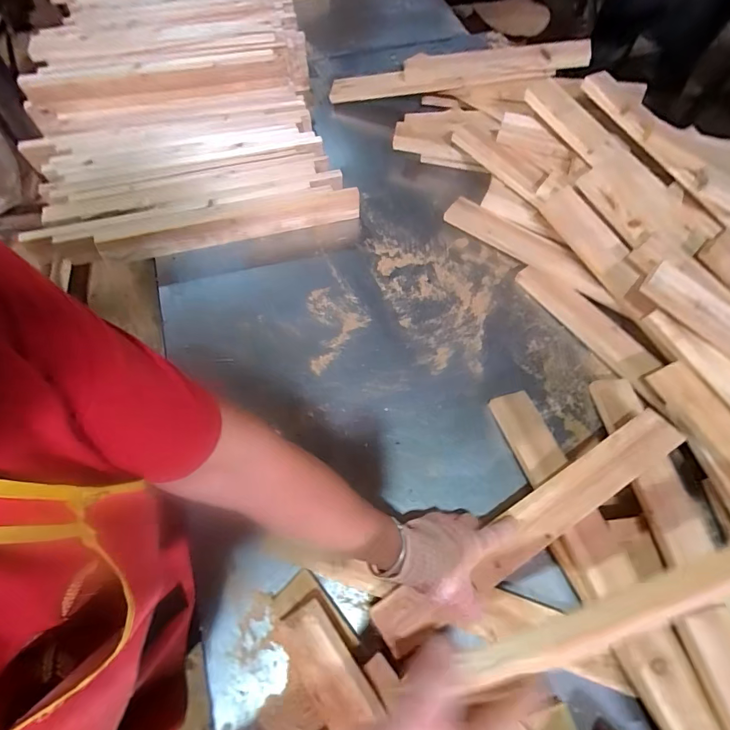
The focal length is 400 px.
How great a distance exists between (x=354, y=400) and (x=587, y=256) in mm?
503

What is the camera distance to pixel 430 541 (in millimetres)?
456

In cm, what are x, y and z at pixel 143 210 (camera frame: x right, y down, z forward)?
(-41.9, -29.1, 76.0)

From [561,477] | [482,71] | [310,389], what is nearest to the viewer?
[561,477]

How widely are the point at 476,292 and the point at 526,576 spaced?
18.75 inches

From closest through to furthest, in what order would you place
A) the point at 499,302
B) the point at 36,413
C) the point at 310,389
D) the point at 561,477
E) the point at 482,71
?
1. the point at 36,413
2. the point at 561,477
3. the point at 310,389
4. the point at 499,302
5. the point at 482,71

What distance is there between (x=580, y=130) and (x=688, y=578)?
2.355 feet

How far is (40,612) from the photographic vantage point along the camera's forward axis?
22.5cm

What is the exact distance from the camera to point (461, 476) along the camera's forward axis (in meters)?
0.610

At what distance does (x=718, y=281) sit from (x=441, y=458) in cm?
51.9

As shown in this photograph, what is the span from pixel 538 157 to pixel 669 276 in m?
0.337

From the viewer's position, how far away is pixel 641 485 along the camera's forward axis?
0.552m

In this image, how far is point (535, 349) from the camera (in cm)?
70.6

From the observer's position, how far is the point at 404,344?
70.6cm

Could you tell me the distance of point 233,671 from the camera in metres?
0.501

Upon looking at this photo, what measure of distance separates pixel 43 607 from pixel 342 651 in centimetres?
33.3

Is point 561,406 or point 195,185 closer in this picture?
point 561,406

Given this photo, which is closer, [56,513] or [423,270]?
[56,513]

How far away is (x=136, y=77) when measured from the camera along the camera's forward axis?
0.882 meters

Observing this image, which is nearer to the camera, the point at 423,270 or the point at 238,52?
the point at 423,270

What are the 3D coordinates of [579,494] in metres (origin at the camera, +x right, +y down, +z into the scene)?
(0.286, 0.173, 0.535)

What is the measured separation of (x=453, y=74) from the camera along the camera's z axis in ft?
2.927

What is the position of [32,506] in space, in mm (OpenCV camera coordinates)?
(-172, 73, 208)
